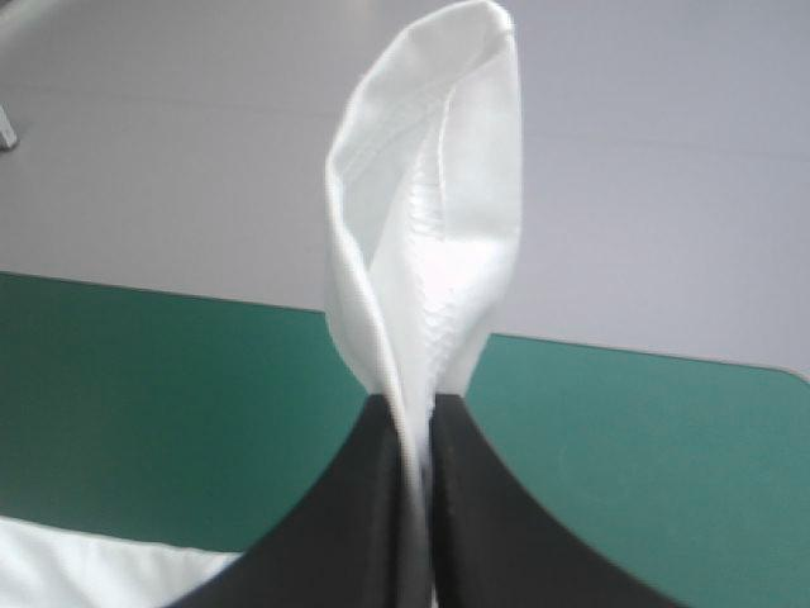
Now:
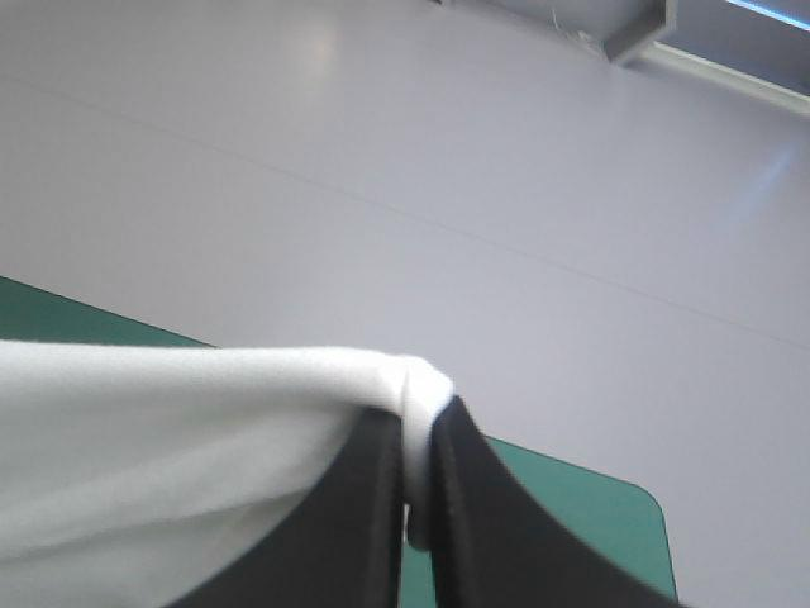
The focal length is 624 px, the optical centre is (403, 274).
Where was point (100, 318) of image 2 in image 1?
[138, 296]
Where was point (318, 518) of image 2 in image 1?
on the gripper
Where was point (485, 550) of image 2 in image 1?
on the gripper
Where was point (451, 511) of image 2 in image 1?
on the gripper
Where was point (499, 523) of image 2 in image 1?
on the gripper
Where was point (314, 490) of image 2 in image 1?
on the gripper
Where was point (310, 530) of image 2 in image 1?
on the gripper
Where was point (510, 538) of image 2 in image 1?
on the gripper
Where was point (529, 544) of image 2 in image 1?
on the gripper
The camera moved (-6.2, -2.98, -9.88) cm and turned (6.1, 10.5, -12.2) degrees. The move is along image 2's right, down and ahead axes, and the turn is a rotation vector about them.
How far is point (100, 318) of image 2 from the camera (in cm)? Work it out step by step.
Same point in image 1: (138, 296)
Lens distortion: small
Corrected for the turn = (138, 296) rotated by (-6.1, -10.5, 12.2) degrees = (-17, 292)
Shift in x = -17 − 100 = -117 px
Pixels from centre = -17 − 403 = -420 px
Depth = (focal length × move right − pixels from centre × move ahead) / shift = (624 × (-6.2) − (-420) × (-9.88)) / (-117) = (-3868.8 − 4149.6) / (-117) = -8018.4 / (-117) = 68.5 cm
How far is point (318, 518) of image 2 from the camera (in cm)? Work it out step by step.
Same point in image 1: it moves with the camera, so can't triangulate
Estimated depth ≈ 7.8 cm
